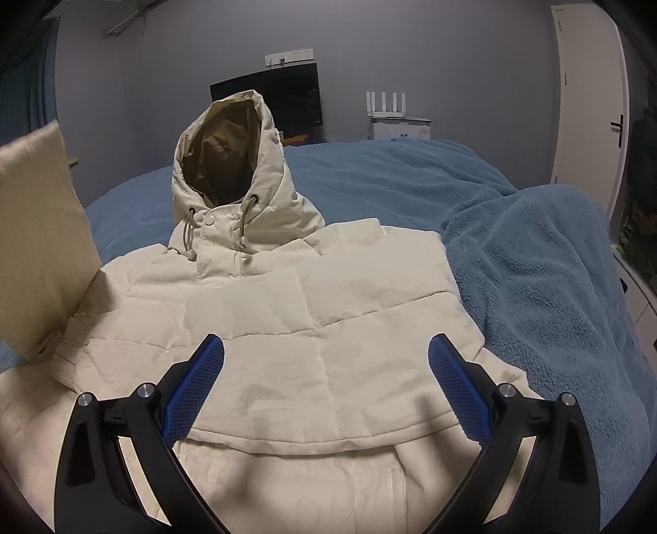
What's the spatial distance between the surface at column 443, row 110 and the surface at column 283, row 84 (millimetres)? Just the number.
1051
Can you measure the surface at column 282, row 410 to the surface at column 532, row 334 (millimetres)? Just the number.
202
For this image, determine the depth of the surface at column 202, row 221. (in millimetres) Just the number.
339
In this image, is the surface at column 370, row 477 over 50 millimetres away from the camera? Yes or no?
Yes
